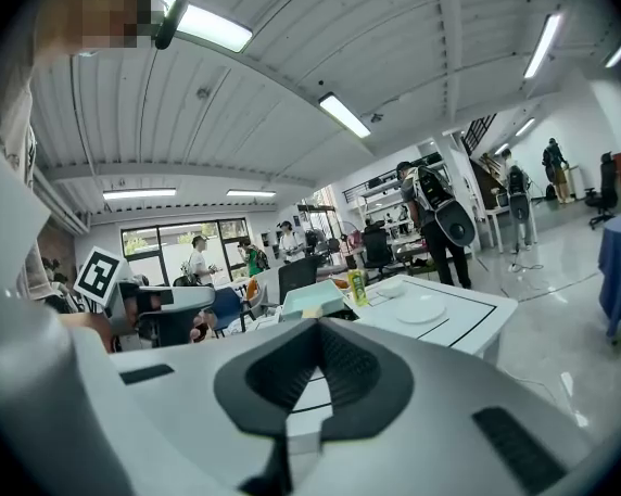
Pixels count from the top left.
What's the distance to point 299,168 from the camera position? (in feet)
Answer: 11.5ft
What's the distance to the pan seen at 313,300 from the camera position? (in feet)
Answer: 1.7ft
Give me the depth of point 292,314. (in feet)
Answer: 1.2ft
Between point 199,113 and point 363,118, which is further from where the shot was taken?
Answer: point 363,118
Pick the nearer of point 231,170 and point 237,134.
Answer: point 237,134
I want to know how far point 219,279 is from the camera. (in feet)
Answer: 13.8ft
Distance between point 299,168 and the pan seen at 313,300 please
(in feet)
Answer: 11.8ft
